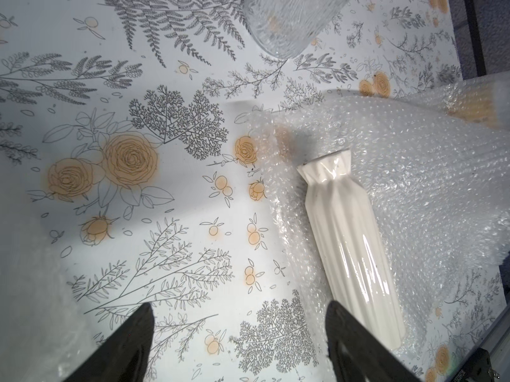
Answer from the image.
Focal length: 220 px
- What's the lateral misalignment of the bubble wrap at (445, 174) relative to the jaws?
(A) 29 cm to the right (B) 29 cm to the left
- (A) 29 cm to the right
- If I'm looking through this camera, how far away is the bubble wrap at (445, 174)?
(A) 29 cm (B) 116 cm (C) 15 cm (D) 58 cm
- (A) 29 cm
